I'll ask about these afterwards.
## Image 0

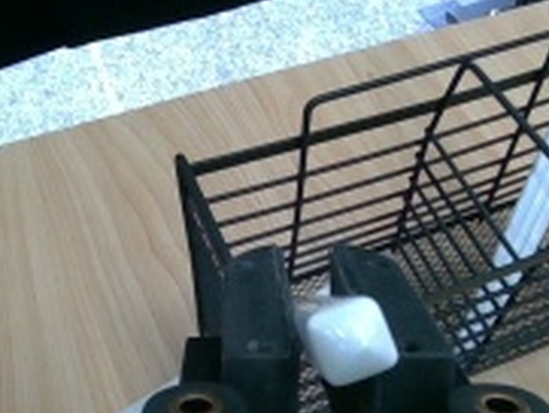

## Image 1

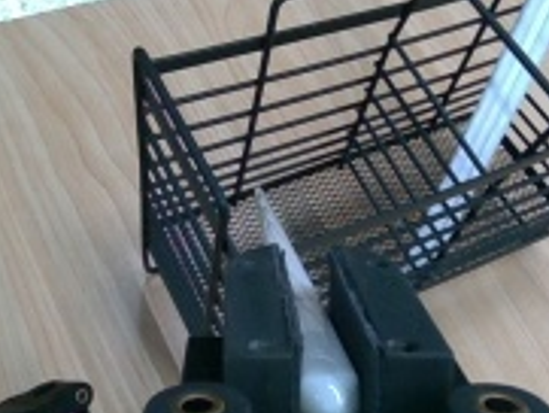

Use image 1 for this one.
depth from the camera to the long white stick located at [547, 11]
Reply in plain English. 27.6 cm or so.
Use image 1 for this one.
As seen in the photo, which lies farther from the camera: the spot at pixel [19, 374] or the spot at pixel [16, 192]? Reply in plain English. The spot at pixel [16, 192], by depth.
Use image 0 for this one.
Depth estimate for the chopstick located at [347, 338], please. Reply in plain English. About 7.7 cm from the camera.
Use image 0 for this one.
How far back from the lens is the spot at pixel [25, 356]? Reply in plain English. 33.4 cm from the camera.
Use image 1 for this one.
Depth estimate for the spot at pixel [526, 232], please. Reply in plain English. Somewhere near 34.5 cm.
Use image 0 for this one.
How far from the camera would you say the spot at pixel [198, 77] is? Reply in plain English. Close to 147.1 cm.
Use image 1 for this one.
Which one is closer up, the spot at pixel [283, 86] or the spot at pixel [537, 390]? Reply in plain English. Should be the spot at pixel [537, 390].
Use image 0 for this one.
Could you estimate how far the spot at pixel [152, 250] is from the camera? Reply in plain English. It's about 38.1 cm away.
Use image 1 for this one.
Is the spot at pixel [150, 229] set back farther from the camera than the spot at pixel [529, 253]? no
